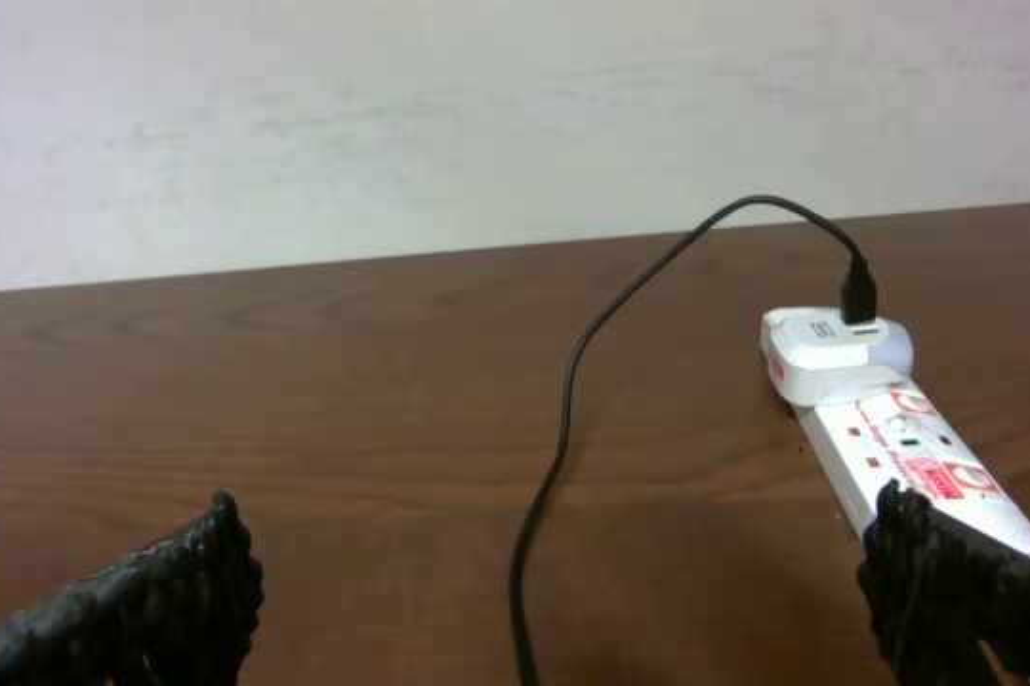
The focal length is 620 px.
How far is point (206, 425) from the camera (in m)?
0.42
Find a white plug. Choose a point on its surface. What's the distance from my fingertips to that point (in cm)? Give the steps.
Where the fingertips would meet: at (548, 567), depth ≈ 9.5 cm
White plug: at (836, 363), depth ≈ 31.7 cm
Ahead = object depth - fingertip depth = 31.7 - 9.5 = 22.2 cm
Right of the fingertips ≈ 14.7 cm
Down from the fingertips ≈ -2.3 cm
Straight-line distance = √(ahead² + right² + down²) = √(22.2² + 14.7² + (-2.3)²) = 26.7 cm
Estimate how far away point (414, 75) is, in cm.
53.3
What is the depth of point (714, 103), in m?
0.55
